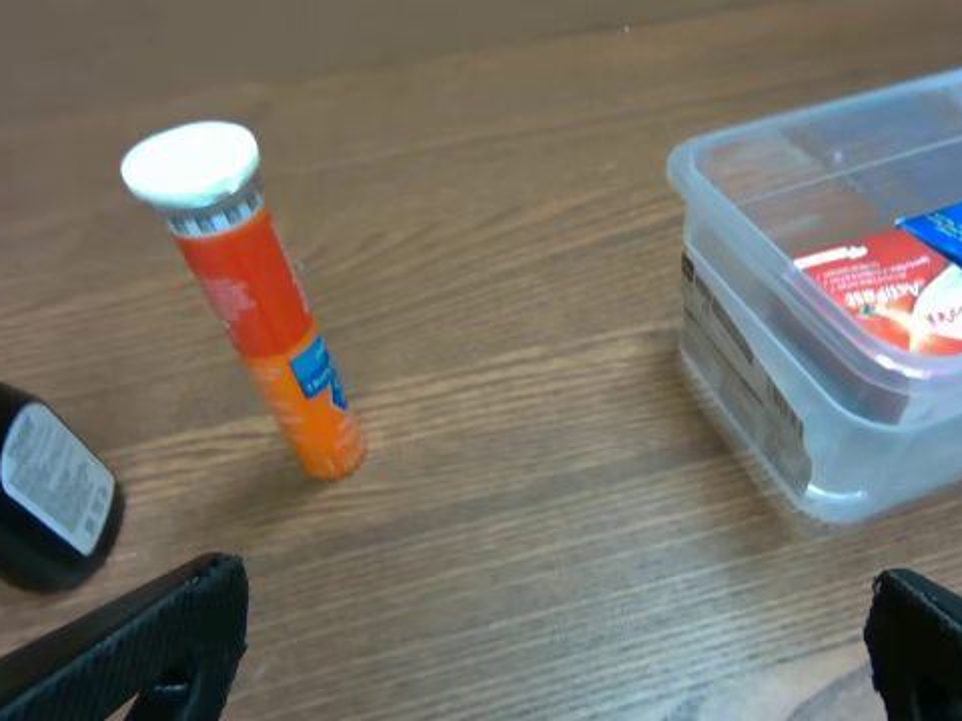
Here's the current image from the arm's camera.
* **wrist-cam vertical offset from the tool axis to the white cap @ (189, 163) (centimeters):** up 4.4
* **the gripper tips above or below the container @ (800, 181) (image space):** below
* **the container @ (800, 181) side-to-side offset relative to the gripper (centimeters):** right 10.5
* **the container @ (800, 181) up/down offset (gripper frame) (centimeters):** up 2.0
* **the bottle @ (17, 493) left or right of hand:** left
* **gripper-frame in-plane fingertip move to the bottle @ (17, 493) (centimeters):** left 17.1, down 5.6
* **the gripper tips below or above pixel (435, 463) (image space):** below
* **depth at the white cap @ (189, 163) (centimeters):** 17.1
